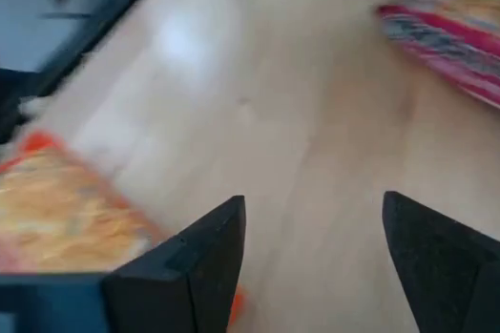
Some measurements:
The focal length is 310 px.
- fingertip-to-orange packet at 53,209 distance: 4 in
